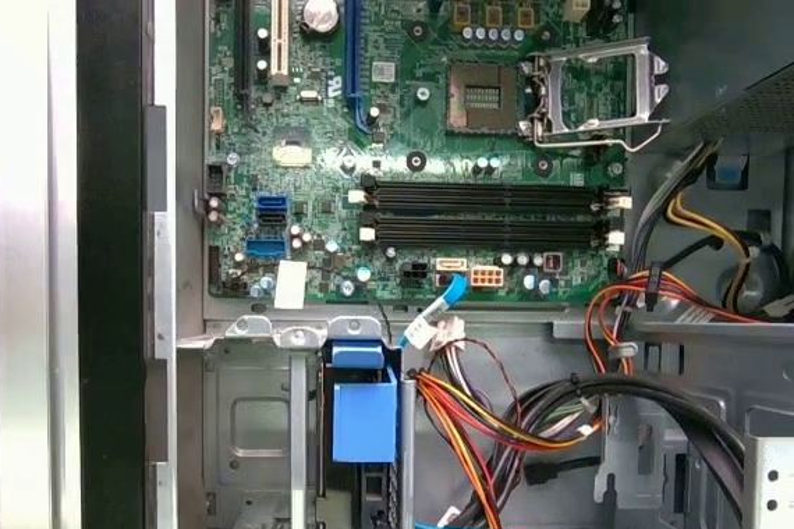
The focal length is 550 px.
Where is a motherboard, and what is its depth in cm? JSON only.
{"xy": [374, 156], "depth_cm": 31.9}
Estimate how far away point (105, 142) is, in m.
0.159
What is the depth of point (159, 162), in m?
0.165
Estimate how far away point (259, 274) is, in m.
0.315
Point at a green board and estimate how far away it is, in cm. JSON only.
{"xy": [282, 128], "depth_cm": 31.4}
